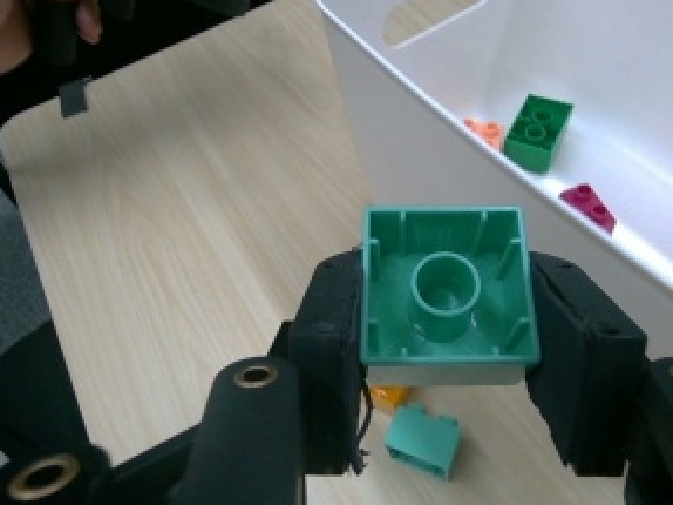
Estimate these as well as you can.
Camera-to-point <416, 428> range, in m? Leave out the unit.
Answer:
0.228
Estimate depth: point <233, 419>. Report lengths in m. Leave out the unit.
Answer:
0.062
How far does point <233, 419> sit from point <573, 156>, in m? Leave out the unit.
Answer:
0.327
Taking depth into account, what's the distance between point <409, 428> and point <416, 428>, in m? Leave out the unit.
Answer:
0.003
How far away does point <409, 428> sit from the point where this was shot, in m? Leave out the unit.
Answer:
0.229
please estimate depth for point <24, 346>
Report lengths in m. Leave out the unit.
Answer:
0.435
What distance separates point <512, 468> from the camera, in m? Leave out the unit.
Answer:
0.238
